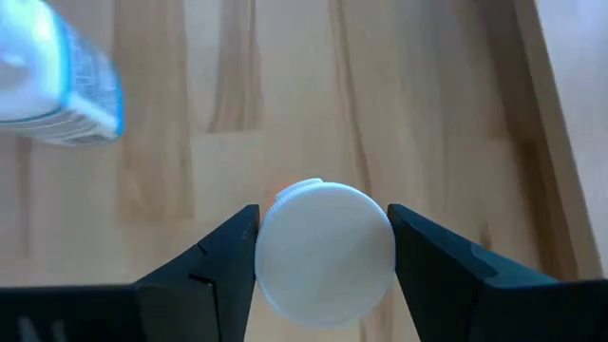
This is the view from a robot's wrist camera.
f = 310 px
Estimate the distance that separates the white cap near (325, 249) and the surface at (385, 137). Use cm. Just about 11 cm.
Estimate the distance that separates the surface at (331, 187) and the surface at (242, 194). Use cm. Just about 9 cm.
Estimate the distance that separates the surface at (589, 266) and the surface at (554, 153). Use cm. Just about 5 cm.
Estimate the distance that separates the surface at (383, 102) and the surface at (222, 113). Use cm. Just about 9 cm.
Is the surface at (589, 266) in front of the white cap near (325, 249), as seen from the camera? Nope
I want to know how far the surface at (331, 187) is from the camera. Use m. 0.09 m from the camera.
